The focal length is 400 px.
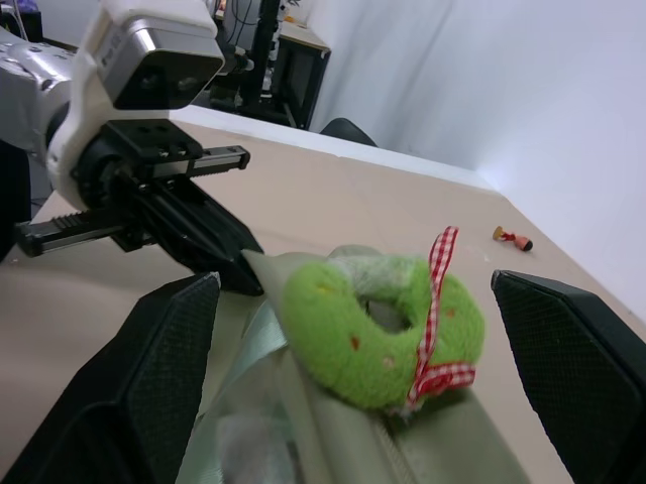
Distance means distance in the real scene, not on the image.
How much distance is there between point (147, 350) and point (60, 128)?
170mm

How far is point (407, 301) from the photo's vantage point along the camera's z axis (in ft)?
0.380

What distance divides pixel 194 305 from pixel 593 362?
0.075 meters

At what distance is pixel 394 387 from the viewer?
0.345 feet

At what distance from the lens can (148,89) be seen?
0.548 feet

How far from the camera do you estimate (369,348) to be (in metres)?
0.107

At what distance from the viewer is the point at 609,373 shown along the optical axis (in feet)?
0.207

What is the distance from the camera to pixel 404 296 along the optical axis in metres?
0.116

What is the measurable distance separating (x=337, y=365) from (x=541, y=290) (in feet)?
0.171

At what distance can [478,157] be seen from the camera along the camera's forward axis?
0.893 metres

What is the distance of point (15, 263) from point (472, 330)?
13.23 inches

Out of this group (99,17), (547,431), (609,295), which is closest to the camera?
(547,431)

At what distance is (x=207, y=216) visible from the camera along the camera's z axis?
0.182 meters

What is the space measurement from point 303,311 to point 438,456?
0.053 metres

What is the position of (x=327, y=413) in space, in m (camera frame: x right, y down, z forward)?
(0.002, 0.046, 0.106)

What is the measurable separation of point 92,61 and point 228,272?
0.105 metres

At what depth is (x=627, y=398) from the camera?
0.201ft

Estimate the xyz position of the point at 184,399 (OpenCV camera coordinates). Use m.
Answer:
(-0.026, 0.030, 0.076)

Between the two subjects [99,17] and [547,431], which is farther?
[99,17]

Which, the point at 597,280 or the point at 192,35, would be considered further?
the point at 597,280

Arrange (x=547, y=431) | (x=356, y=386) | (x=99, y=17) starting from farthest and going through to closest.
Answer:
(x=99, y=17), (x=356, y=386), (x=547, y=431)

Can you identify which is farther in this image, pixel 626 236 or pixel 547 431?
pixel 626 236

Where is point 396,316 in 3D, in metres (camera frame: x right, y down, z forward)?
(0.023, 0.022, 0.117)
